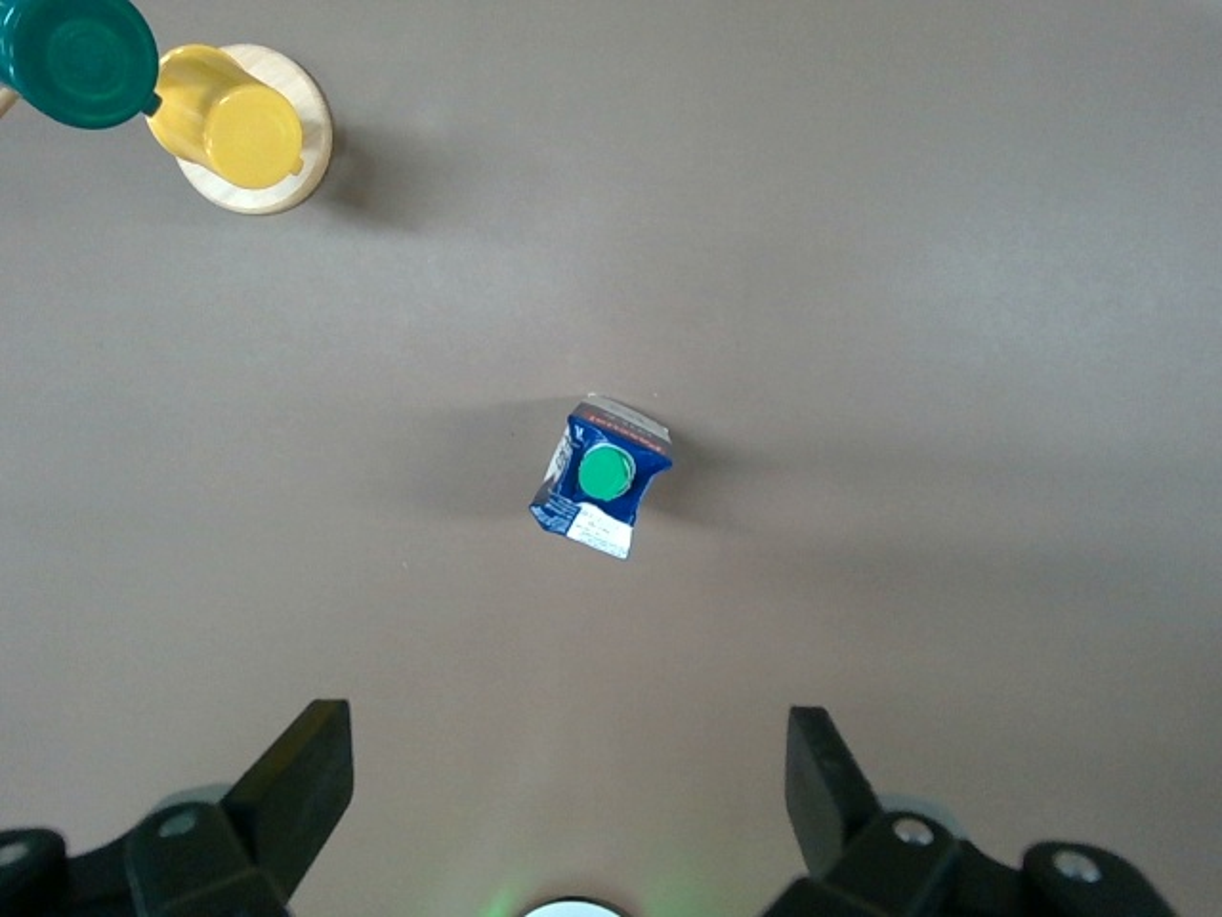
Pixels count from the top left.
Question: What's the range from the camera to the green cap at (604, 476)? (in cm) Roughly is fine. Tell me briefly.
Answer: Maybe 44 cm.

Question: check: width of the green cap at (604, 476) < 7 cm? Write 1 for yes and 0 for no.
Answer: 1

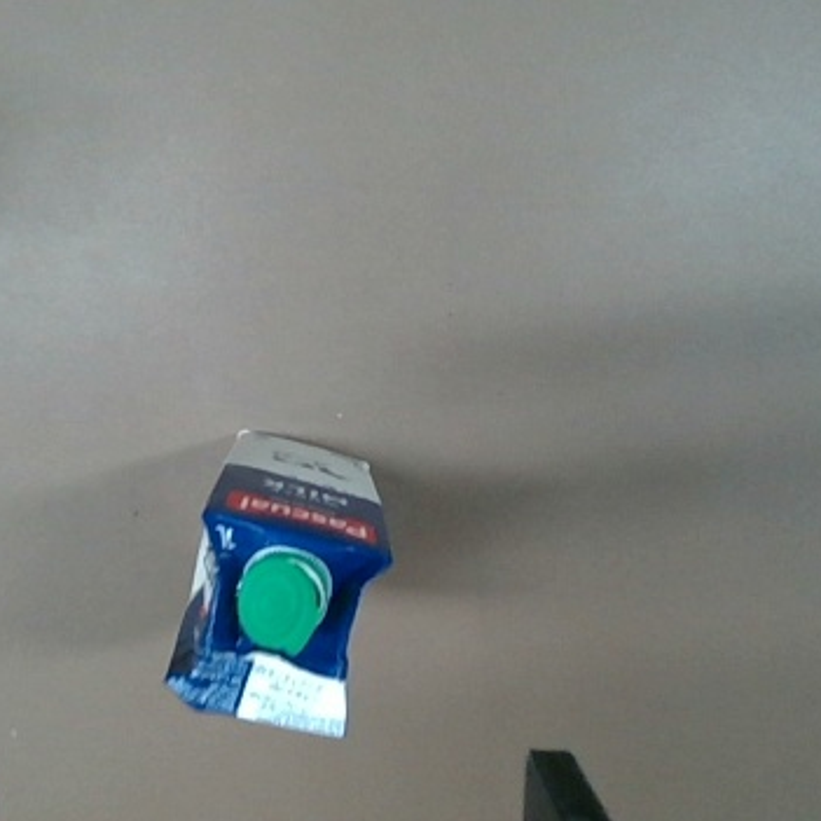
Question: What's the range from the camera to the green cap? (in cm) Roughly is fine. Tell me briefly.
Answer: Maybe 31 cm.

